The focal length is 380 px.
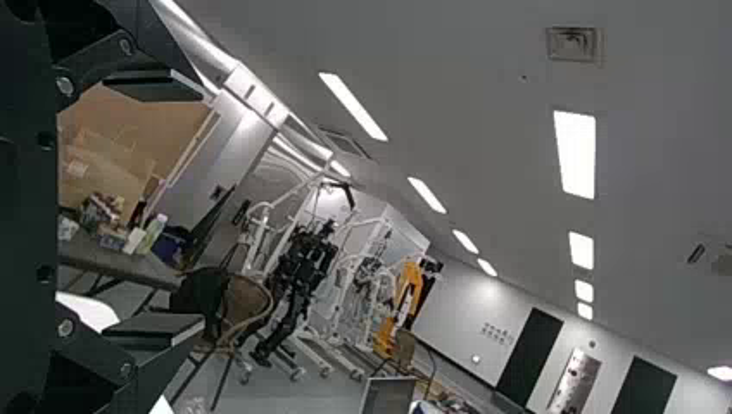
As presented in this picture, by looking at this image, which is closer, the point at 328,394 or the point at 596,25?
the point at 596,25

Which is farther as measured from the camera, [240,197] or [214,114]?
[240,197]

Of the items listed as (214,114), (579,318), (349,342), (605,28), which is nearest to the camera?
(605,28)

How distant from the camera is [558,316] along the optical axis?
25.377 ft

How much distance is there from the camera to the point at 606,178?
3.038 metres

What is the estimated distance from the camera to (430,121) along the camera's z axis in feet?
12.383

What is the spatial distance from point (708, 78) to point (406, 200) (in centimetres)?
561.3

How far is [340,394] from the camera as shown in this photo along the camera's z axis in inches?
140.23

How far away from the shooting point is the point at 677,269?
390.4 cm

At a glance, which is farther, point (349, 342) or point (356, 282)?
point (349, 342)

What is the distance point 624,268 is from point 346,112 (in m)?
4.003

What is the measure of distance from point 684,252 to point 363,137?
12.568 ft

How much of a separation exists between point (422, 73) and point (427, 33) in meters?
0.504

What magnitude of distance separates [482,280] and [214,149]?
6213mm

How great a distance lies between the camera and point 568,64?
7.048 feet

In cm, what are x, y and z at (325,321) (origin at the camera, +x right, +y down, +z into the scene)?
(-63.9, 160.2, 514.5)

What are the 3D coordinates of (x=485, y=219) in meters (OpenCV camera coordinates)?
(1.781, 0.229, 5.859)

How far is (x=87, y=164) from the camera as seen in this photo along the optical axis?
160.8 cm

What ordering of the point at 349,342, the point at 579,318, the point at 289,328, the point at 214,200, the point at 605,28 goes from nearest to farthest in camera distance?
the point at 605,28, the point at 289,328, the point at 214,200, the point at 349,342, the point at 579,318

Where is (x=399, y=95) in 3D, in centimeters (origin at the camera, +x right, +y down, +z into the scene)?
(26.7, -105.8, 361.1)

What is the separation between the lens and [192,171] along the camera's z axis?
440.6 cm

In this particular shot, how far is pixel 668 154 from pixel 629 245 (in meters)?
1.947

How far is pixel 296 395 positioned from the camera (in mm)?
2995
